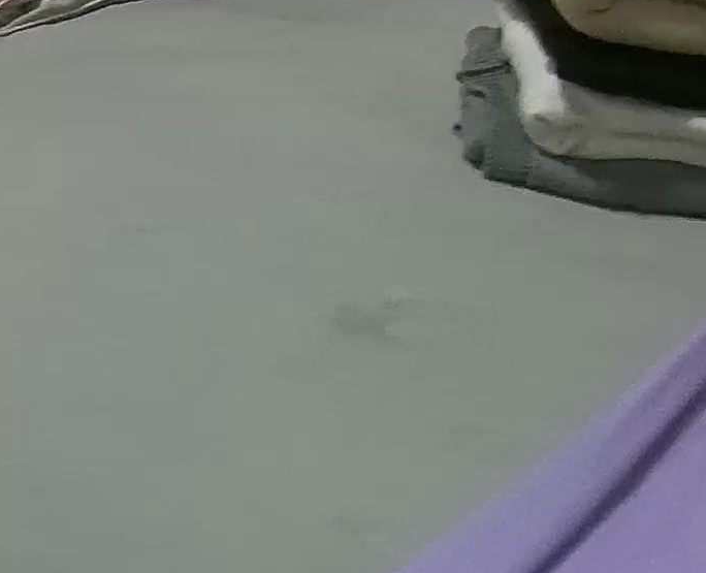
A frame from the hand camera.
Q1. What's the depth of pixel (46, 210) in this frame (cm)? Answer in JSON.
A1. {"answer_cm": 34.3}

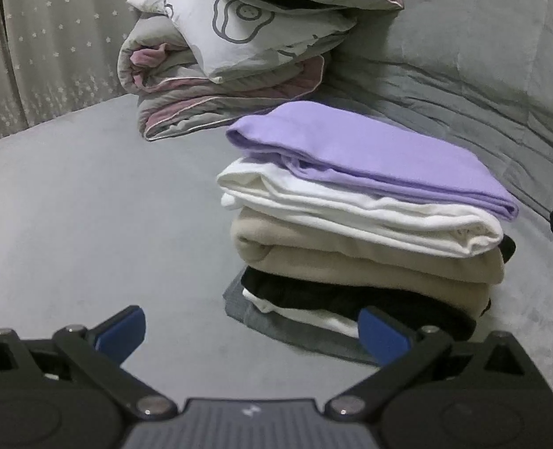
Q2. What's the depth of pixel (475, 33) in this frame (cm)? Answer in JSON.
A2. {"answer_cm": 41.0}

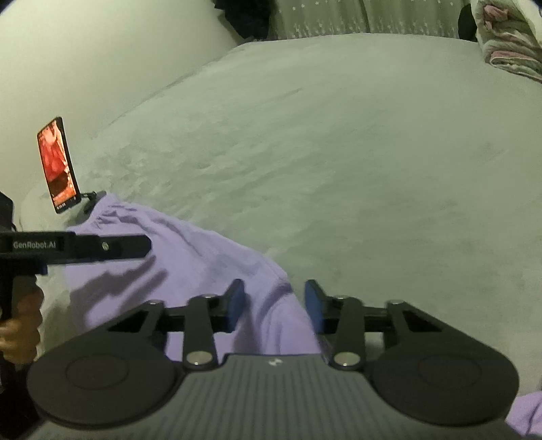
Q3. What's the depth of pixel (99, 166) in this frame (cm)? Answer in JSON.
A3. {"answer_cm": 53.4}

